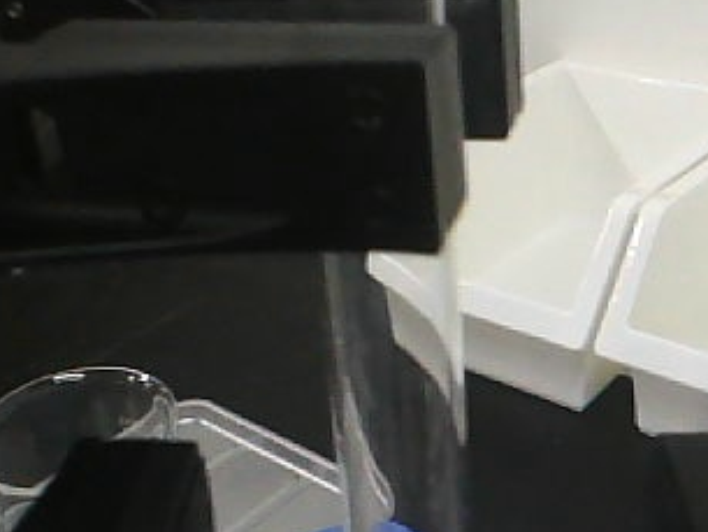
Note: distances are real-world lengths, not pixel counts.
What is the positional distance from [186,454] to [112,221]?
0.03 meters

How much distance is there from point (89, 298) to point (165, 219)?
0.66 meters

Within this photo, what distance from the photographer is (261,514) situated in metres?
0.54

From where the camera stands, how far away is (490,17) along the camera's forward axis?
0.13 meters

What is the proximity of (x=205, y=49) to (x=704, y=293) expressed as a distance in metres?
0.53

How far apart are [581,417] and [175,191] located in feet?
1.65

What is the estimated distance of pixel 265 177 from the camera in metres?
0.11

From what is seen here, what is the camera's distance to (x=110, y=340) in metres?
0.70

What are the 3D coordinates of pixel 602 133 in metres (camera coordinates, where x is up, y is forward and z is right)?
(0.089, 0.757, 0.166)

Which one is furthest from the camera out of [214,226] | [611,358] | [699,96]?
[699,96]

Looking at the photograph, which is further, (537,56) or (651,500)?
(537,56)

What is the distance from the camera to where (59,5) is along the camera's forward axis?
0.16 m

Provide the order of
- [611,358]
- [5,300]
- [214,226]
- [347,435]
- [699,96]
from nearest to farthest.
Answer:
[214,226], [347,435], [611,358], [699,96], [5,300]

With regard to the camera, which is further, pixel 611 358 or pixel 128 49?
pixel 611 358

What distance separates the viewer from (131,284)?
30.13 inches

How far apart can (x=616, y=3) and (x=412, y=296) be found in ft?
2.10

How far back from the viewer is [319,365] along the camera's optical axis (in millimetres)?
656

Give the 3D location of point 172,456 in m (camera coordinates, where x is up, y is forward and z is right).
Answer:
(-0.018, 0.110, -0.017)

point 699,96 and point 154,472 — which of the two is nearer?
point 154,472

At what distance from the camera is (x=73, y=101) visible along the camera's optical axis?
0.11 meters

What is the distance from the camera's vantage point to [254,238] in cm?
11.7

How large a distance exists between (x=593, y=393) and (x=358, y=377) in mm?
482

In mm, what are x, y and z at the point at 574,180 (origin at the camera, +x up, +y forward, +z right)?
(58, 766, 149)
